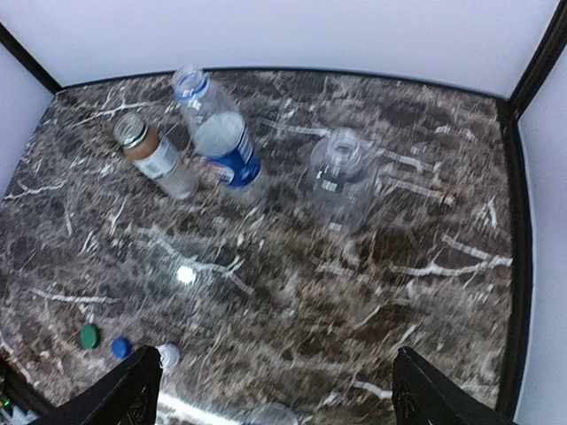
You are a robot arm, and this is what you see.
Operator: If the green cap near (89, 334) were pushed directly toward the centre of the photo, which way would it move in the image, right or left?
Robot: right
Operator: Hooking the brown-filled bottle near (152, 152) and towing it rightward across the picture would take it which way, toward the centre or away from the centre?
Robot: toward the centre
